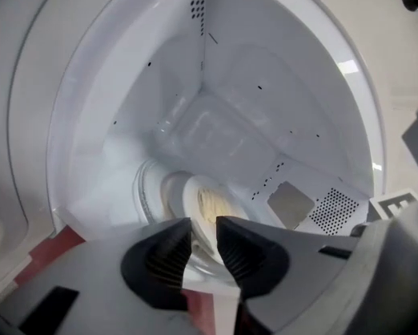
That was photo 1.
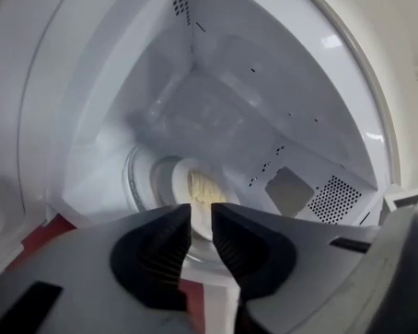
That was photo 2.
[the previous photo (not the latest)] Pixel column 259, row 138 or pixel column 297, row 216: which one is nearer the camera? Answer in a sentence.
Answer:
Of the two, pixel column 259, row 138 and pixel column 297, row 216, the one nearest the camera is pixel column 297, row 216.
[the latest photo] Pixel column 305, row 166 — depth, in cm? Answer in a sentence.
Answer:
Relative to the camera, pixel column 305, row 166 sits at a depth of 24.5 centimetres.
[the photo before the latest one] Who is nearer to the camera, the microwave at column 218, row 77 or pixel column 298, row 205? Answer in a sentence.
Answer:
Looking at the microwave at column 218, row 77 and pixel column 298, row 205, what sits nearer the lens is the microwave at column 218, row 77.
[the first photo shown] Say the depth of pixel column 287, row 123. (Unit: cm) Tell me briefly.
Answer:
Pixel column 287, row 123 sits 18.7 centimetres from the camera.
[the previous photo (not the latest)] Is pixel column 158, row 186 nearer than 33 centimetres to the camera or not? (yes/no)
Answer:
Yes.
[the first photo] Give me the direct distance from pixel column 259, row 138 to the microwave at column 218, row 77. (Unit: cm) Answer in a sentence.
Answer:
In the real scene, pixel column 259, row 138 and the microwave at column 218, row 77 are separated by 18.9 centimetres, point to point.
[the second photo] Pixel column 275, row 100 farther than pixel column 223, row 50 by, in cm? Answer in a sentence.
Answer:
From the viewpoint, pixel column 275, row 100 is farther than pixel column 223, row 50 by approximately 6.8 centimetres.
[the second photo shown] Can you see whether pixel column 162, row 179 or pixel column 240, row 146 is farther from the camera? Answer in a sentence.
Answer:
Checking pixel column 162, row 179 against pixel column 240, row 146, the farther from the camera turns out to be pixel column 240, row 146.
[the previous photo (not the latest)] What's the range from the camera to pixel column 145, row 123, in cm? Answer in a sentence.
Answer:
Looking through the camera, pixel column 145, row 123 is about 15.8 centimetres away.
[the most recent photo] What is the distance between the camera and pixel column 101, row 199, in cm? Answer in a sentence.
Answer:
By my estimate, pixel column 101, row 199 is 10.4 centimetres from the camera.
